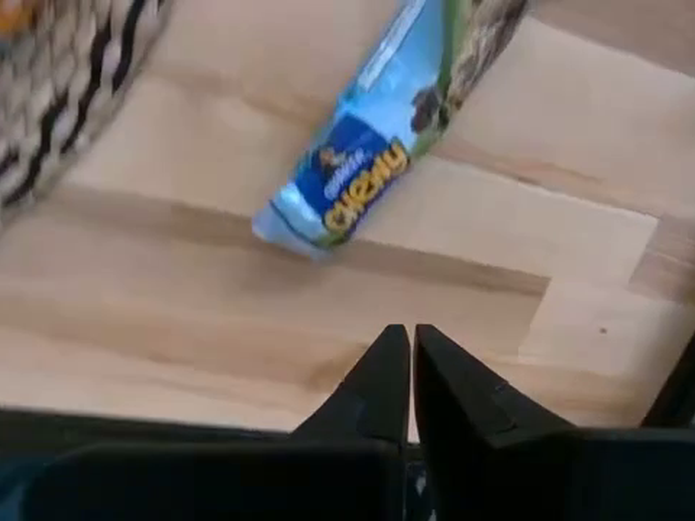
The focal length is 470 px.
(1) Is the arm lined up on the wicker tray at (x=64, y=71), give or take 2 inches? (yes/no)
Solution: no
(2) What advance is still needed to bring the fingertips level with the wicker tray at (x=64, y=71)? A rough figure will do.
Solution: approx. 5 centimeters
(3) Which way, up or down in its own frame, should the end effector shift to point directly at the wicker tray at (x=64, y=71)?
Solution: up
